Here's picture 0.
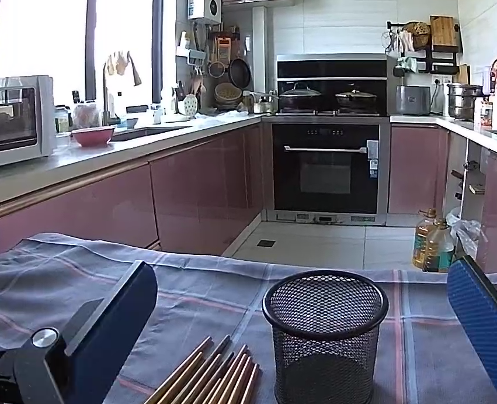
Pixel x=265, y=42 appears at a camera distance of 2.79 meters.
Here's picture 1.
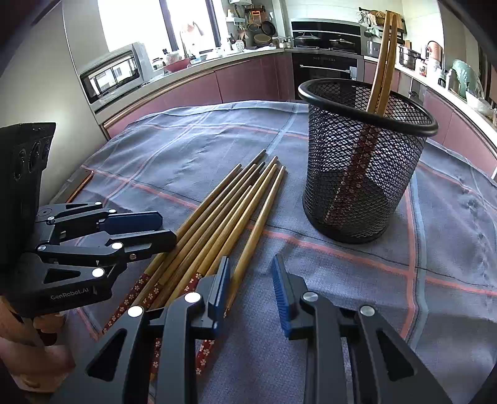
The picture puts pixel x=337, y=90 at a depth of 0.11 meters.
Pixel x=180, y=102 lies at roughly 0.74 meters from the camera.
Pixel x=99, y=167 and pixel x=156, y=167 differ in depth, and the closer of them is pixel x=156, y=167.
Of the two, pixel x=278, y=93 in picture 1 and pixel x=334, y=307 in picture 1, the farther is pixel x=278, y=93 in picture 1.
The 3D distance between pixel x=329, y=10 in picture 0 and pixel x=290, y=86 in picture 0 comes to 0.74 meters.
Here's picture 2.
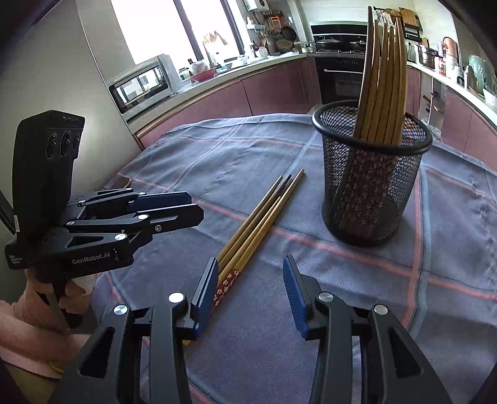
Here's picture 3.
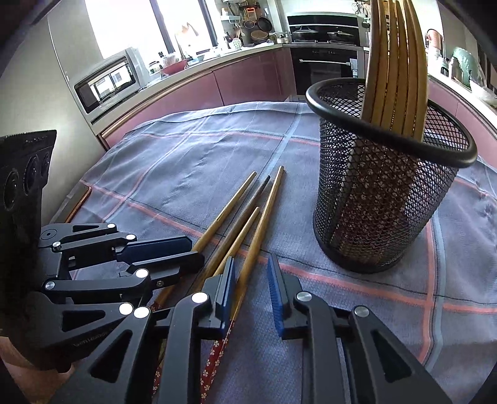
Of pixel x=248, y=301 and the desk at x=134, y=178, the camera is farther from the desk at x=134, y=178.
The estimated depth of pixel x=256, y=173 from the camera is 0.18 meters.
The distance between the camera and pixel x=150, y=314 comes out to 0.06 meters.
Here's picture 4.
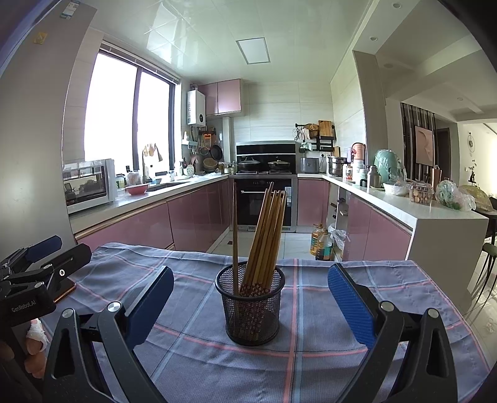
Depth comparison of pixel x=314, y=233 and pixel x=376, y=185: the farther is pixel x=314, y=233.
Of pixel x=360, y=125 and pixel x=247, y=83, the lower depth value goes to pixel x=360, y=125.
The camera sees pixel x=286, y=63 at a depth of 1.84 meters.
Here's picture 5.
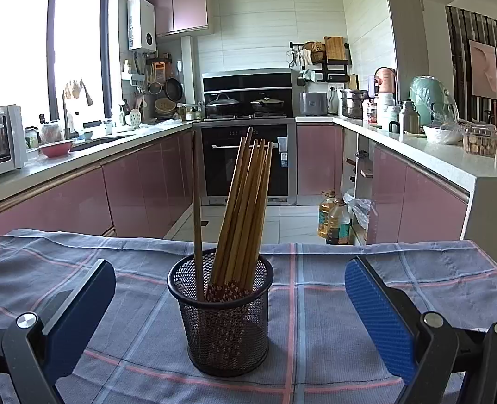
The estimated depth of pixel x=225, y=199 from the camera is 2.62 meters.
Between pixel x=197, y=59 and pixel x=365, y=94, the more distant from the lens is pixel x=197, y=59.
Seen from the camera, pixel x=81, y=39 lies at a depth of 1.71 meters.
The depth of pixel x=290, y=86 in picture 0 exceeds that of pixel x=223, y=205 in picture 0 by 0.72 meters.
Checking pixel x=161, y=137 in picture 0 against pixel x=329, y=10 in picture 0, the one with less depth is pixel x=161, y=137 in picture 0.
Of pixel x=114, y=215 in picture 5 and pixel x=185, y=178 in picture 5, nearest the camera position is pixel x=114, y=215 in picture 5.
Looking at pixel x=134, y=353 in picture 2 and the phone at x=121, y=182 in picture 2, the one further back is the phone at x=121, y=182 in picture 2.
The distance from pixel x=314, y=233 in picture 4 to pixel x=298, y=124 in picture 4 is 1.75 meters.
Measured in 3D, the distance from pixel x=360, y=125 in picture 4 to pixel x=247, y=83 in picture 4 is 1.93 meters.
